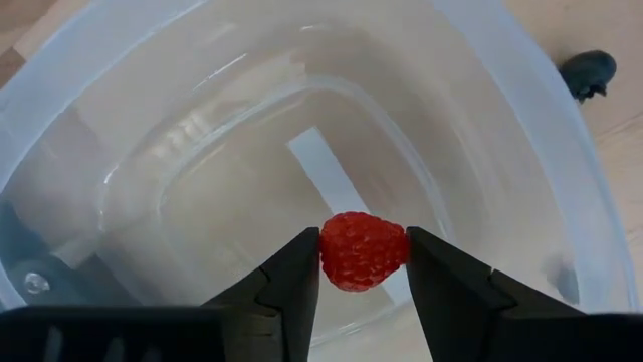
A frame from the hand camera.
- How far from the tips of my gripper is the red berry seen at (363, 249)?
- 13 millimeters.
